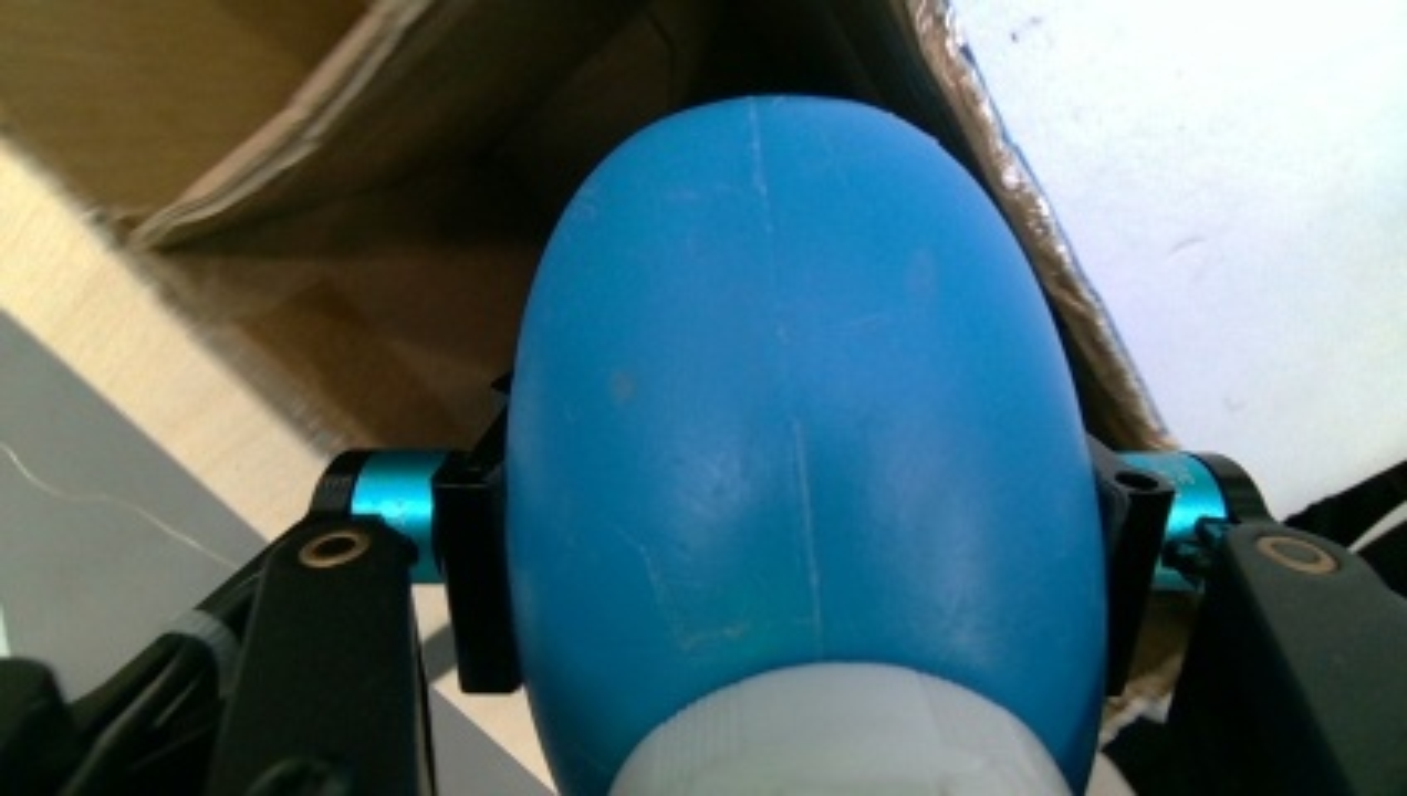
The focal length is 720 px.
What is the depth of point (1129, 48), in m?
0.225
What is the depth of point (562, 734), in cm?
7.0
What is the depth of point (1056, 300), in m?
0.075
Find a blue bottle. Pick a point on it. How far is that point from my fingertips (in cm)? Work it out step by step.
Where the fingertips would meet: at (765, 445), depth ≈ 11.4 cm
Blue bottle: at (798, 449), depth ≈ 6.6 cm
Forward = object depth - fingertip depth = 6.6 - 11.4 = -4.8 cm
Right of the fingertips ≈ -0.1 cm
Down from the fingertips ≈ -0.3 cm
Distance = √(forward² + right² + down²) = √((-4.8)² + (-0.1)² + (-0.3)²) = 4.8 cm
